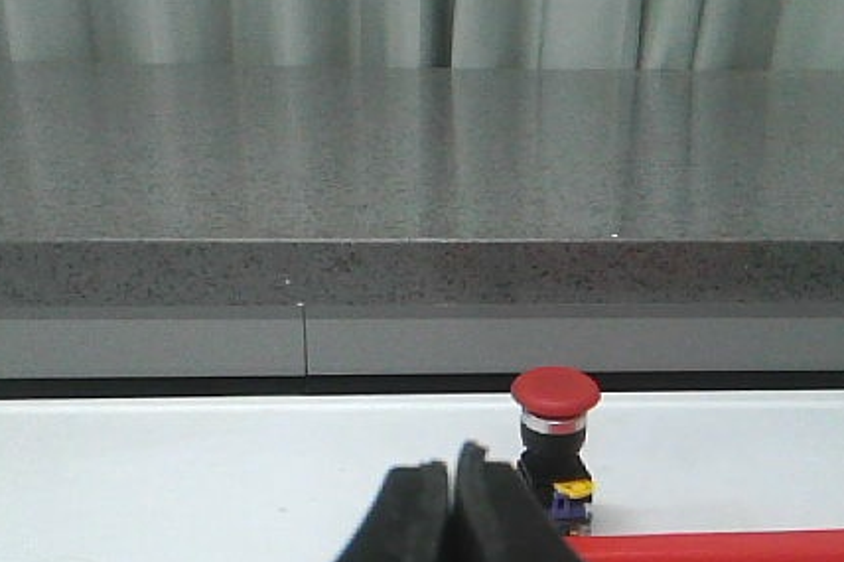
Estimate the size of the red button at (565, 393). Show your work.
True size ≈ 3.8 cm
Opposite edges: (511, 393), (600, 393)
Size in pixels = 600 − 511 = 89 px
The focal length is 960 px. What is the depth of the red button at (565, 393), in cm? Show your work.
Depth = focal length × true size / size in pixels = 960 × 3.8 / 89 = 41.0 cm
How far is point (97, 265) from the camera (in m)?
0.538
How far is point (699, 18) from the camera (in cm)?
109.2
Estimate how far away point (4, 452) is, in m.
0.511
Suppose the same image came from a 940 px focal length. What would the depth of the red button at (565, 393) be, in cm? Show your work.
Depth = focal length × true size / size in pixels = 940 × 3.8 / 89 = 40.1 cm
